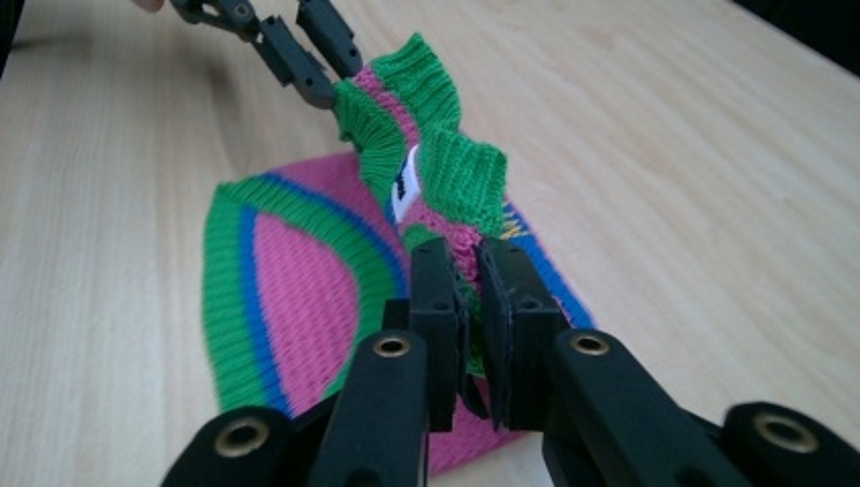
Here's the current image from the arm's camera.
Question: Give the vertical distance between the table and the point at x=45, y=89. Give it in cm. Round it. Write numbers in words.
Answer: zero centimetres

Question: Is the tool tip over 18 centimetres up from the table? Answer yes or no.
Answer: no

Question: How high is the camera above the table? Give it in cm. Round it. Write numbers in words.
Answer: seventeen centimetres

